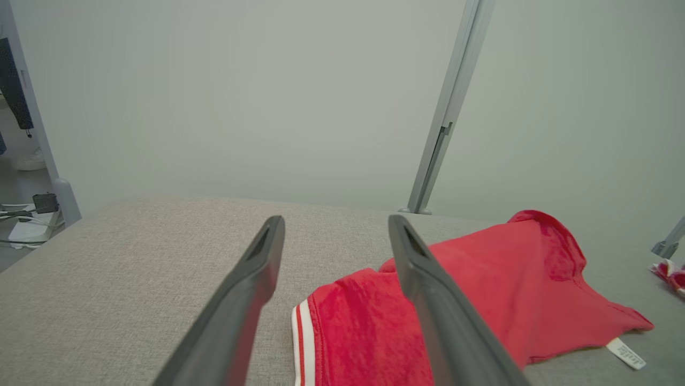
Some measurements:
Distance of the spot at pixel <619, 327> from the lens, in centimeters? around 25.8 cm
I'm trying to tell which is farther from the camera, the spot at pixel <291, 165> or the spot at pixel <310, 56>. the spot at pixel <291, 165>
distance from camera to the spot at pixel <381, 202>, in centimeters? around 75.6 cm
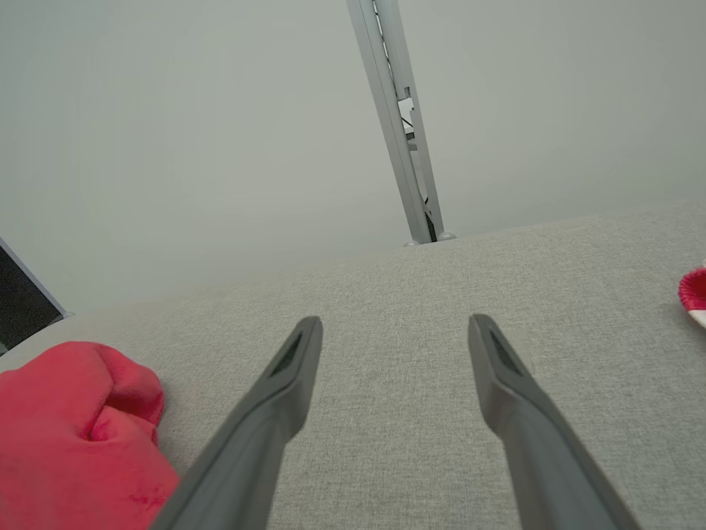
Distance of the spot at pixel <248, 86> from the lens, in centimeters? around 61.7 cm
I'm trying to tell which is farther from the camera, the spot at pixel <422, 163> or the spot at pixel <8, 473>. the spot at pixel <422, 163>
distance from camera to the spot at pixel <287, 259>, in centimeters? around 77.7 cm
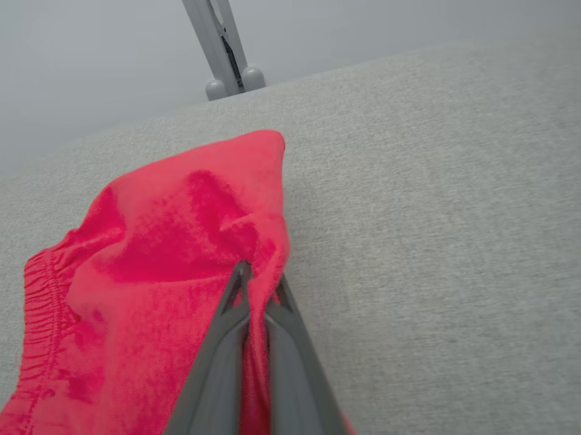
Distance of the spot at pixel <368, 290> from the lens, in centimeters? around 15.8 cm
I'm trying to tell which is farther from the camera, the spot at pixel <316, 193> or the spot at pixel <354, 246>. the spot at pixel <316, 193>
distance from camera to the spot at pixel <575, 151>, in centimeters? around 18.6 cm
